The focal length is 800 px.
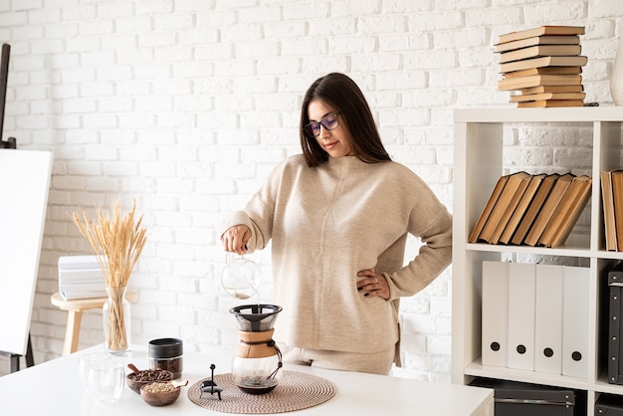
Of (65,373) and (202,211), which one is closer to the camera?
(65,373)

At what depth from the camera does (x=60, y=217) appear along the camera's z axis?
4.21 metres

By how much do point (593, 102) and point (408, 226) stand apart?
835 mm

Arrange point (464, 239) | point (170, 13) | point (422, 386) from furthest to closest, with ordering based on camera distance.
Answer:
1. point (170, 13)
2. point (464, 239)
3. point (422, 386)

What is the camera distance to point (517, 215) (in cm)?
253

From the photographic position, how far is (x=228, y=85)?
365cm

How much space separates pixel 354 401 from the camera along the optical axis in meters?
2.03

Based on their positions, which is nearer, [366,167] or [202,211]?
[366,167]

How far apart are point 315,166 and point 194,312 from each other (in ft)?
4.84

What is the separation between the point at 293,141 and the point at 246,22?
23.1 inches

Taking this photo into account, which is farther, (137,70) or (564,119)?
(137,70)

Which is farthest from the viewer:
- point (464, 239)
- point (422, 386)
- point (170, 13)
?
point (170, 13)

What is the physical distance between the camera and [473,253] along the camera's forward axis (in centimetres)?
265

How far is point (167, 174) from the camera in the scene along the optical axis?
3.85m

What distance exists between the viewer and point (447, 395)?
2.07m

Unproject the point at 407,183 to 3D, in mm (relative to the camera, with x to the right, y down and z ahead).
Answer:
(307, -78, 2555)

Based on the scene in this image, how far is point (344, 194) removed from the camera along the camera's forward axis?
2.57m

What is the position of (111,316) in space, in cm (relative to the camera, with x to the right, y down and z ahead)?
(-60, 33, 239)

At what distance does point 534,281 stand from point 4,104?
2.57 m

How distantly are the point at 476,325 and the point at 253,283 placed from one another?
2.75ft

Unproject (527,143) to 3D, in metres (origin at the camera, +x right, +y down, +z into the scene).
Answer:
(0.81, -0.24, 2.97)

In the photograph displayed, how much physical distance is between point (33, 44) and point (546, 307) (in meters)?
2.99

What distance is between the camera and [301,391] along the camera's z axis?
210cm
